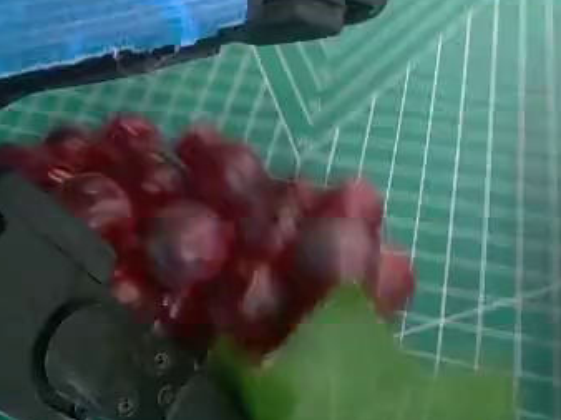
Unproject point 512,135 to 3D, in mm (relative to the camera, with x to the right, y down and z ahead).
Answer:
(75, -24, 211)

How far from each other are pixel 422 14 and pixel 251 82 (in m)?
0.076

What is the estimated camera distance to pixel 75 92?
22.8cm

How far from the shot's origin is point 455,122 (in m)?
0.215

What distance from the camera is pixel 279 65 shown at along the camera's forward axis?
0.234m

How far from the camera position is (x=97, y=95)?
227mm

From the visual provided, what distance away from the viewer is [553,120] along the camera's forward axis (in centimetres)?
21.5

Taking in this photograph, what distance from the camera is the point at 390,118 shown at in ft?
0.711

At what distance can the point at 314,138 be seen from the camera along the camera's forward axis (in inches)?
8.35

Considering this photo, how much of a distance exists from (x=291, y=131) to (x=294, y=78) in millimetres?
26

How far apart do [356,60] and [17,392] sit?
0.182 m

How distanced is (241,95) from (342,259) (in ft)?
0.358

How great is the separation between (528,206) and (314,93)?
7.9 centimetres

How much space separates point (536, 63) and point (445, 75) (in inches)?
1.32

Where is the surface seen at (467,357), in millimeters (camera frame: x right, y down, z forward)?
(47, 37, 167)

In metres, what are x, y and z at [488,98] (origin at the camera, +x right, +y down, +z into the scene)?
(0.071, -0.038, 0.222)

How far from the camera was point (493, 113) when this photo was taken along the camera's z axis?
21.7cm

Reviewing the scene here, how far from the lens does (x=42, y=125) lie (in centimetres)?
21.8
